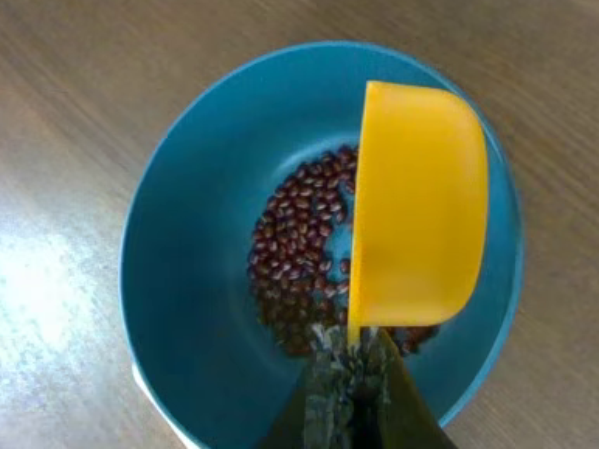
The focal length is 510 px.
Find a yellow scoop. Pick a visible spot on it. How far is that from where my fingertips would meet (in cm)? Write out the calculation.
Where the fingertips would meet: pixel (360, 353), depth: about 9.5 cm
Yellow scoop: pixel (419, 216), depth: about 9.4 cm
Forward = object depth - fingertip depth = 9.4 - 9.5 = -0.1 cm
Right of the fingertips: about 1.1 cm
Down from the fingertips: about -2.6 cm
Straight-line distance = sqrt(forward^2 + right^2 + down^2) = sqrt((-0.1)^2 + 1.1^2 + (-2.6)^2) = 2.8 cm
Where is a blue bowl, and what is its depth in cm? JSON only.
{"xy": [278, 114], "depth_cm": 24.9}
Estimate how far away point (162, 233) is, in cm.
23.3
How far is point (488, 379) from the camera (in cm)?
25.5
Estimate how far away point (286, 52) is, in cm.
22.2
